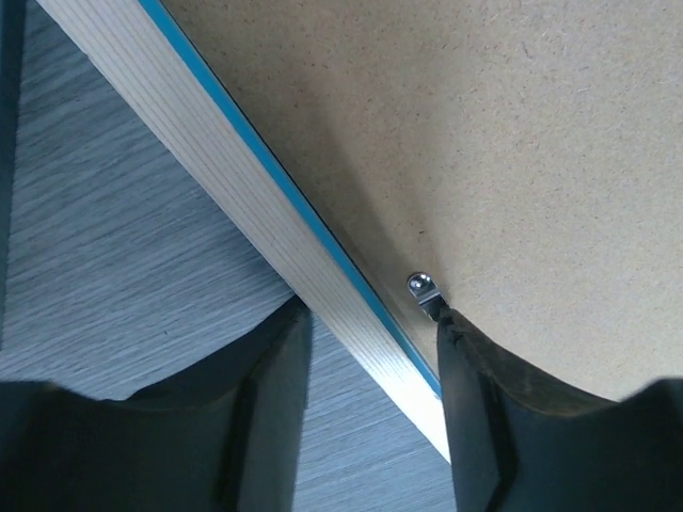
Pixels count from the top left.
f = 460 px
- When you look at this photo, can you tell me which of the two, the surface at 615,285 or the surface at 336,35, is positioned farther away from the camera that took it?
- The surface at 615,285 is more distant.
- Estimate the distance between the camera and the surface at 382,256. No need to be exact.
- About 14 centimetres.
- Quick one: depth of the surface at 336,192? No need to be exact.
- Depth: 13 centimetres.
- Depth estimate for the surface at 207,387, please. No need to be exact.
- 8 centimetres, roughly.
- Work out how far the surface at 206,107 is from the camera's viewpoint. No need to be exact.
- It's about 9 centimetres away.
